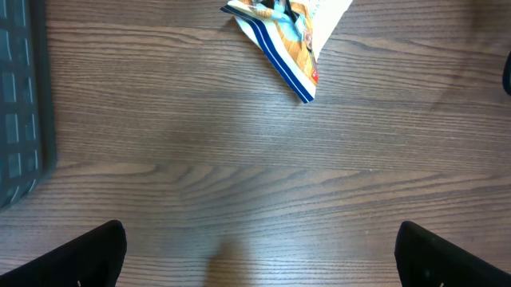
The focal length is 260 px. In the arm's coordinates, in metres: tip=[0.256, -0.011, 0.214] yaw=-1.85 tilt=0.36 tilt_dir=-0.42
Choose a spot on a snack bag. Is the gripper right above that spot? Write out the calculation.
Snack bag: at (288, 26)
Spot straight below the gripper: (245, 153)
Error right in the picture ≈ 0.038 m
Error up in the picture ≈ 0.128 m
Picture right, in the arm's axes = (cos(yaw), sin(yaw)) = (cos(-1.85), sin(-1.85)) = (-0.276, -0.961)
Picture up, in the arm's axes = (-sin(yaw), cos(yaw)) = (0.961, -0.276)
Move = error right × picture right + error up × picture up = 0.038 × (-0.276, -0.961) + 0.128 × (0.961, -0.276) = (0.113, -0.072) m
Goal = tip + move = (0.256, -0.011) + (0.113, -0.072) = (0.369, -0.083) m
Distance to move = √(0.113² + (-0.072)²) = 0.134 m
Lined up (within 0.02 m)? 0.134 ≥ 0.02, so no
